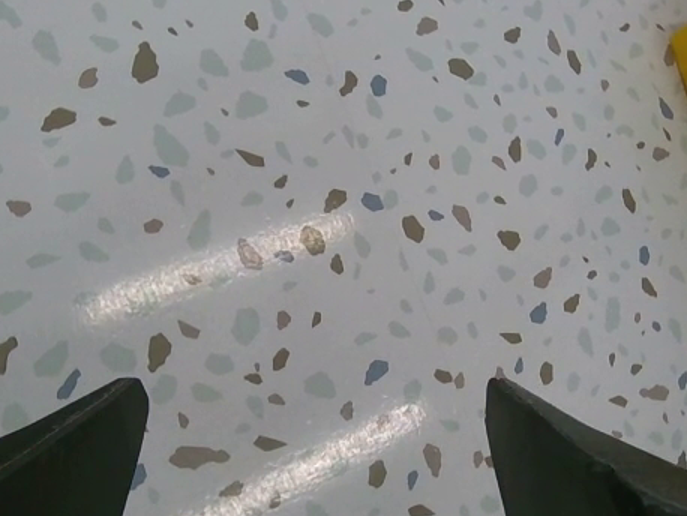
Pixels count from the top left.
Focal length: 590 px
[request] ok so pixel (x=101, y=299) and pixel (x=530, y=20), which one is further away from the camera in this shot
[reply] pixel (x=530, y=20)
[request] Pixel (x=530, y=20) is how far from pixel (x=17, y=377)?
[reply] ~43.0 cm
[request] How far off is pixel (x=531, y=515) from pixel (x=102, y=215)?
[reply] ~27.0 cm
[request] How far back from the lens is pixel (x=102, y=215)?
[reply] ~31.1 cm
[request] In the actual world, pixel (x=429, y=101) is how far from pixel (x=101, y=299)?
[reply] ~25.0 cm
